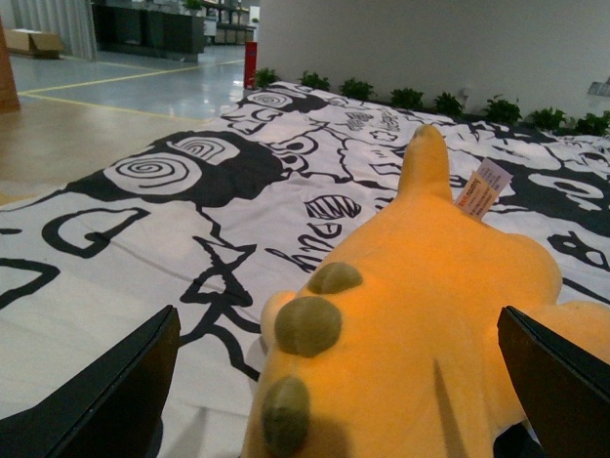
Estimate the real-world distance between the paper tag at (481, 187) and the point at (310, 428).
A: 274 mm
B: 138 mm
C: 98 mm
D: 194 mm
D: 194 mm
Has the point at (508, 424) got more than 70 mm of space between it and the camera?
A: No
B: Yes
B: Yes
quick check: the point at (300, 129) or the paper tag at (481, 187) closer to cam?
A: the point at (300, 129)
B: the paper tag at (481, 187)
B: the paper tag at (481, 187)
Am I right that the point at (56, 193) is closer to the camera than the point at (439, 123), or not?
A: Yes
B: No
A: Yes
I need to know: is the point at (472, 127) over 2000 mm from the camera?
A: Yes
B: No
B: No
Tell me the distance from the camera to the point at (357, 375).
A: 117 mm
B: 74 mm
A: 117 mm
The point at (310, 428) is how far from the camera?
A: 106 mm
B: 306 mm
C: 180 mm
A: 106 mm
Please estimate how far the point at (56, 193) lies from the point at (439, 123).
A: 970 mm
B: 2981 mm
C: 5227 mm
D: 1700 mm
A: 970 mm
